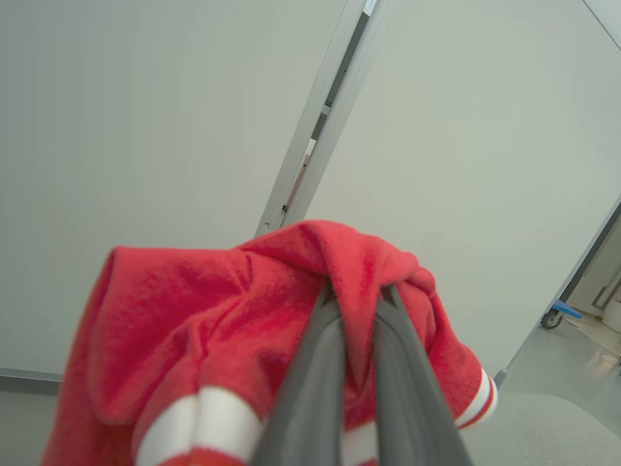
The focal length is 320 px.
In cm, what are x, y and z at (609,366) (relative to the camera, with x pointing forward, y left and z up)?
(234.4, -251.6, -113.3)

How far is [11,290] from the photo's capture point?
0.600 meters

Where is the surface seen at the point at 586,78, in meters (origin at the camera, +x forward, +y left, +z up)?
(0.699, -0.688, 0.389)

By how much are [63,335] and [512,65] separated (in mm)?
1082

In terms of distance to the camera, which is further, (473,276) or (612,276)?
(612,276)

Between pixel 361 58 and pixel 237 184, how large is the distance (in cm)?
33.0

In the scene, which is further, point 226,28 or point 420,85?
point 420,85

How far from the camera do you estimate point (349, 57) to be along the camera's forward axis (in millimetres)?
574

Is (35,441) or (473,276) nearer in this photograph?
(35,441)

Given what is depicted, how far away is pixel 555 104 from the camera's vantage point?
2.321ft

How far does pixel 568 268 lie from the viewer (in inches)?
37.88

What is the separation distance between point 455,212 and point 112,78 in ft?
2.421

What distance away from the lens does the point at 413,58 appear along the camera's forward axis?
23.40 inches

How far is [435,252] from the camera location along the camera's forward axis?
79.9 centimetres

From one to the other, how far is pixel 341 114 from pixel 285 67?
0.130m

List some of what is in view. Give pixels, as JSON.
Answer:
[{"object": "garment", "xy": [218, 311]}]

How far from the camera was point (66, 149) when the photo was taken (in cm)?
53.5

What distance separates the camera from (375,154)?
658 mm
